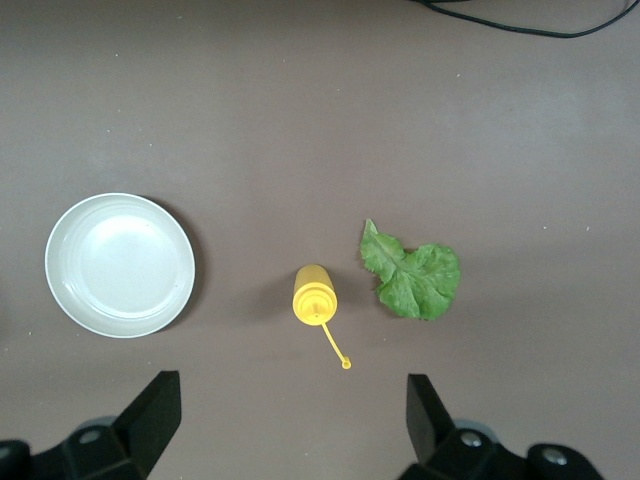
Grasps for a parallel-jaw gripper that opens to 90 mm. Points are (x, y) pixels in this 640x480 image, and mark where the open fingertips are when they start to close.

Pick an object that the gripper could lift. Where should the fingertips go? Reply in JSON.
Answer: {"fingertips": [[307, 327], [332, 275]]}

